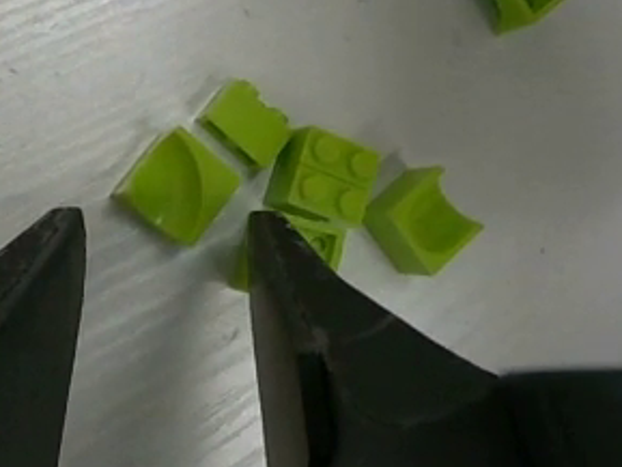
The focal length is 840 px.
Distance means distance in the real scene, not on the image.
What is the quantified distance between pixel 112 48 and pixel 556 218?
4.19 inches

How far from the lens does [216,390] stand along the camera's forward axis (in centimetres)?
16.5

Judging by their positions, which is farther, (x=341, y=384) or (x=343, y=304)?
(x=343, y=304)

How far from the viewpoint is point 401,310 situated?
7.16 inches

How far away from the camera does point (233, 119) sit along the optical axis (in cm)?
15.9

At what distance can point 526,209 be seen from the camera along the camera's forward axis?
19.5 cm

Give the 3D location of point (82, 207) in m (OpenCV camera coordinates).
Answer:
(-0.043, -0.005, 0.154)

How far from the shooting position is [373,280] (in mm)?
179

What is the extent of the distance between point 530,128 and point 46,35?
0.109 metres

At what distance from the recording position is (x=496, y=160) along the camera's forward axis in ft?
0.629

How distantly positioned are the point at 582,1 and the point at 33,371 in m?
0.157

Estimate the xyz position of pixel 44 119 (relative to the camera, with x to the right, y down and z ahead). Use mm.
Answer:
(-50, -21, 151)

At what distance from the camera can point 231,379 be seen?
167mm

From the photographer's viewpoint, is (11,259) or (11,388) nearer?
(11,388)

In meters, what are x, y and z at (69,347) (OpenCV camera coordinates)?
(-0.038, 0.018, 0.131)

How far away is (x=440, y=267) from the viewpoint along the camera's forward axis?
0.562 feet

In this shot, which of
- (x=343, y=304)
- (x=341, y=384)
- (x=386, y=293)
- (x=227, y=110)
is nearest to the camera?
(x=341, y=384)

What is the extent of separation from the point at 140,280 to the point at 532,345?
0.089 m

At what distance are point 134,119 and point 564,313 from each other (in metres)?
0.106

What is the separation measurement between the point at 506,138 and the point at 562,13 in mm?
34

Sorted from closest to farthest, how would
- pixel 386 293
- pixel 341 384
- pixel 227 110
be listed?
pixel 341 384 < pixel 227 110 < pixel 386 293

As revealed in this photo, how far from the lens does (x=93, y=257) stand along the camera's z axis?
0.155 meters
